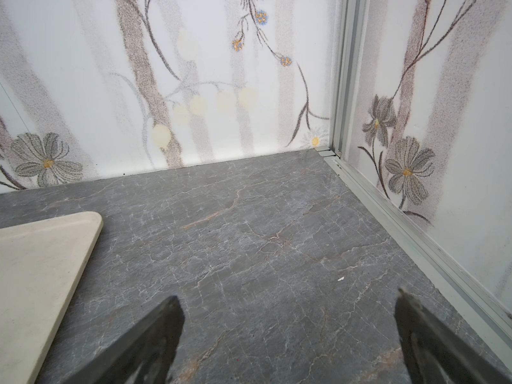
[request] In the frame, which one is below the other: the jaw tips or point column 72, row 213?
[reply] the jaw tips
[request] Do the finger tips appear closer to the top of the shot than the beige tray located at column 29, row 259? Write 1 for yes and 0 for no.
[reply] 0
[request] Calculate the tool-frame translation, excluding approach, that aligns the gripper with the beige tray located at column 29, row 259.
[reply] left by 31.3 cm, down by 10.3 cm
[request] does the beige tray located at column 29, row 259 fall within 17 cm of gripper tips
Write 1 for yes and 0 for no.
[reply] 0
